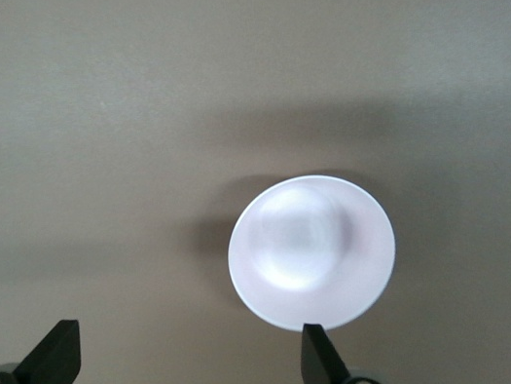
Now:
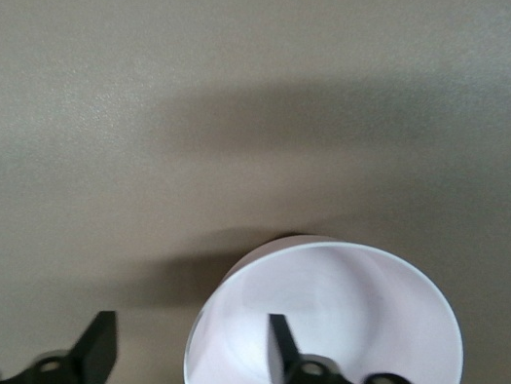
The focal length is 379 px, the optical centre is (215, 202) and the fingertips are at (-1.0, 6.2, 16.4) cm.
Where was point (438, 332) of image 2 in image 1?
[383, 238]
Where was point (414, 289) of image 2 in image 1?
[369, 212]
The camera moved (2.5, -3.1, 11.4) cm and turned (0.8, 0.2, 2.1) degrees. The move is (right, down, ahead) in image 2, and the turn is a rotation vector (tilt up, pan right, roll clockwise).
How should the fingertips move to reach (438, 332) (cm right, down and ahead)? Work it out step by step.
Match in image 1: (383, 238)
Lens distortion: small
Without the rotation = (383, 238) rotated by (-0.8, -0.2, -2.1) degrees = (383, 237)
Parallax in y = 237 - 332 = -95 px
Pixels from centre = 237 - 202 = 35 px
Depth = (focal length · move down - pixels from centre · move ahead) / parallax = (379 · (-3.1) - 35 · 11.4) / (-95) = (-1174.9 - 399) / (-95) = -1573.9 / (-95) = 16.6 cm
Right of the camera ≈ 10.0 cm
Down from the camera ≈ 5.8 cm
From the fingertips = (right, down, depth) - fingertips = (10.0, 5.8, 16.6) - (-1.0, 6.2, 16.4) = (11.0, -0.4, 0.2) cm
Between the fingers? no
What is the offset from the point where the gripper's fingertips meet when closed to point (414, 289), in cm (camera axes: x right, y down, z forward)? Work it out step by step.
Match in image 1: (369, 212)
Lens distortion: small
Without the rotation = (369, 212) rotated by (-0.8, -0.2, -2.1) degrees = (368, 212)
Parallax in y = 212 - 289 = -77 px
Pixels from centre = 212 - 202 = 10 px
Depth = (focal length · move down - pixels from centre · move ahead) / parallax = (379 · (-3.1) - 10 · 11.4) / (-77) = (-1174.9 - 114) / (-77) = -1288.9 / (-77) = 16.7 cm
Right of the camera = (x - centre x) · depth / focal length = (414 - 215) · 16.7 / 379 = 8.8 cm
Down from the camera = (y - centre y) · depth / focal length = (289 - 202) · 16.7 / 379 = 3.8 cm
From the fingertips = (right, down, depth) - fingertips = (8.8, 3.8, 16.7) - (-1.0, 6.2, 16.4) = (9.8, -2.4, 0.3) cm
Between the fingers? no
